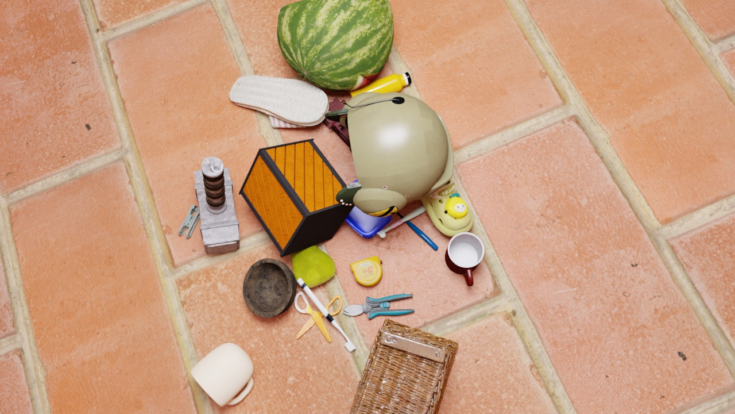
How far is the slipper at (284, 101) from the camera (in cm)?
123.7
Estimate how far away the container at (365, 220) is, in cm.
114.4
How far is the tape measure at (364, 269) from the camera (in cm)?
111.9
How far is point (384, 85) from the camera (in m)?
1.212
